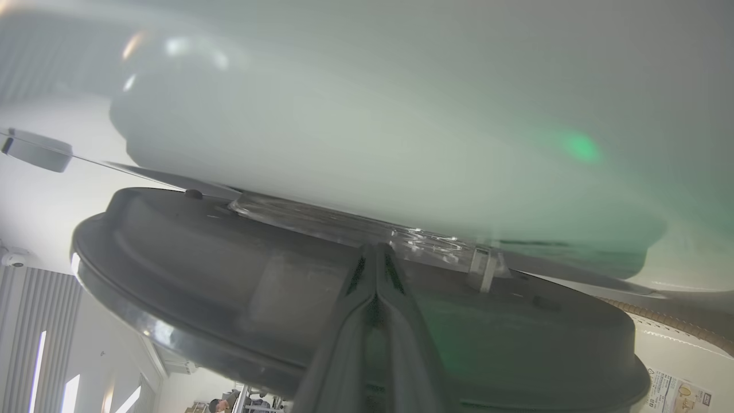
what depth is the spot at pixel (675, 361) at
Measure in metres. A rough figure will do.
0.38 m
